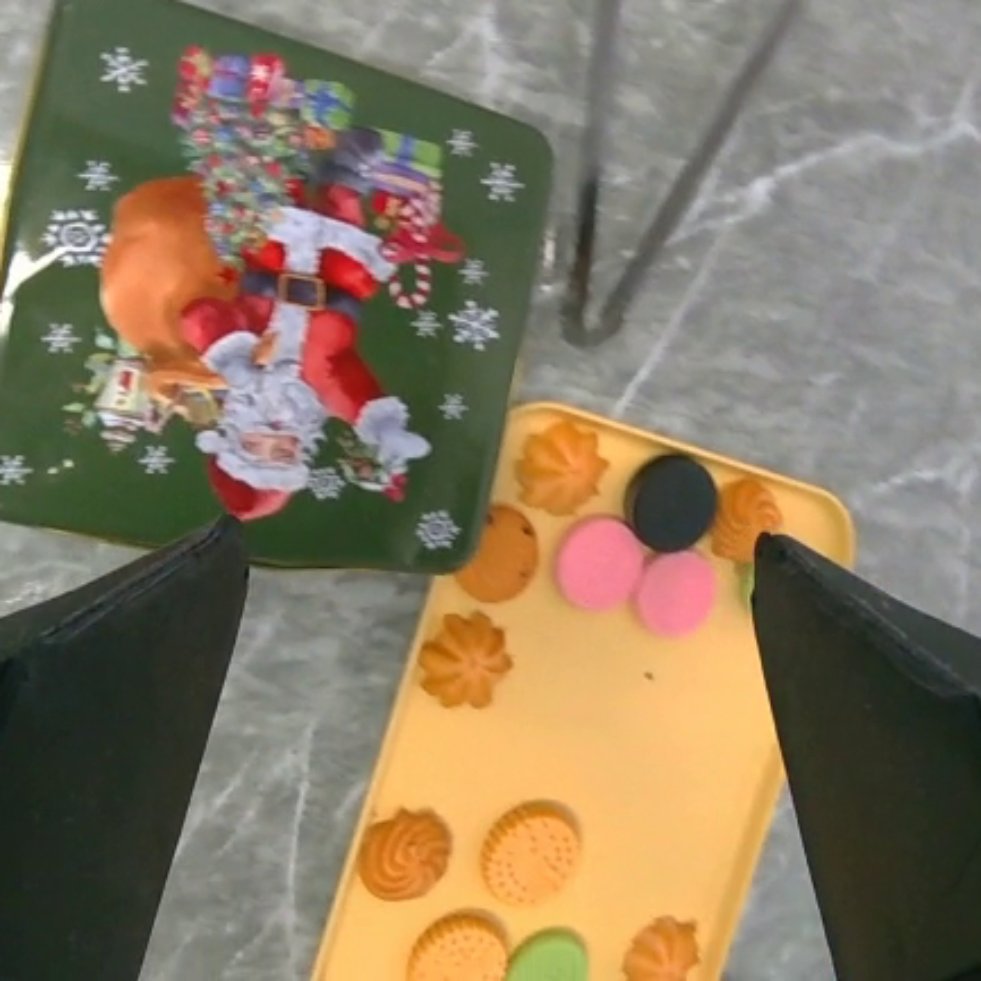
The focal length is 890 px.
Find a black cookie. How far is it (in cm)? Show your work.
Location: (674, 492)
Endpoints: (637, 537), (704, 470)
Size in the image = √((704 − 637)² + (537 − 470)²) = 95 px
Actual size ≈ 4.6 cm
Distance = focal length × actual size / size in the image = 890 × 4.6 / 95 = 43.1 cm
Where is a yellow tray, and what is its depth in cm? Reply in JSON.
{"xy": [637, 730], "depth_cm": 44.3}
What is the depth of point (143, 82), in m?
0.27
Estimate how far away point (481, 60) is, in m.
0.37
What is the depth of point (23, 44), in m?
0.31
